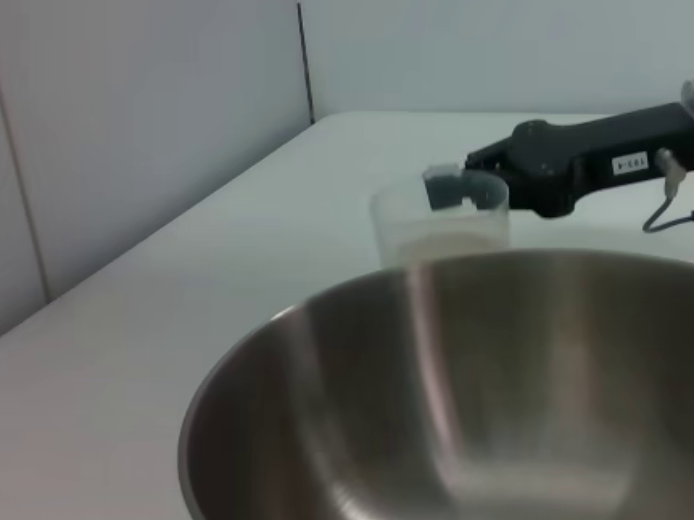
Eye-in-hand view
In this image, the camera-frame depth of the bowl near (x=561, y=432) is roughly 15.9 inches.
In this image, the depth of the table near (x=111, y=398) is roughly 19.9 inches.
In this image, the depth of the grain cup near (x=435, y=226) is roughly 19.3 inches.
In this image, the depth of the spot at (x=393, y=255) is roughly 19.6 inches.
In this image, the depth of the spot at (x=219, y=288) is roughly 24.1 inches.
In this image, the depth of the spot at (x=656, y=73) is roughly 32.7 inches.
